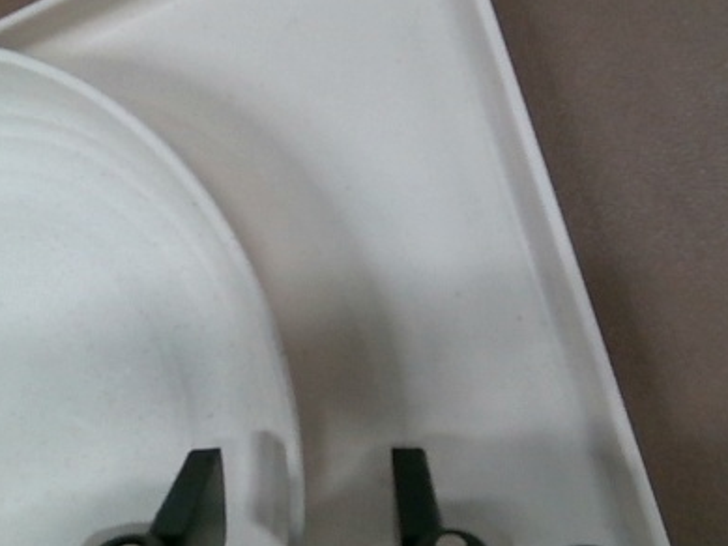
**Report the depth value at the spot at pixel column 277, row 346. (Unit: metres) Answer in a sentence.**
In this image, the depth of the spot at pixel column 277, row 346 is roughly 0.167 m.

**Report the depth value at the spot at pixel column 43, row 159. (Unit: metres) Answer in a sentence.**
In this image, the depth of the spot at pixel column 43, row 159 is roughly 0.184 m.

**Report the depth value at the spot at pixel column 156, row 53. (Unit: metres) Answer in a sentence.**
In this image, the depth of the spot at pixel column 156, row 53 is roughly 0.178 m.

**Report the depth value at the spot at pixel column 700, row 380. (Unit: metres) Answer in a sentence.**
In this image, the depth of the spot at pixel column 700, row 380 is roughly 0.150 m.

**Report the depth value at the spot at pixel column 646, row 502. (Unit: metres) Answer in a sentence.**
In this image, the depth of the spot at pixel column 646, row 502 is roughly 0.147 m.

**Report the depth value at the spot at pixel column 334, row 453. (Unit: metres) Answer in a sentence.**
In this image, the depth of the spot at pixel column 334, row 453 is roughly 0.169 m.

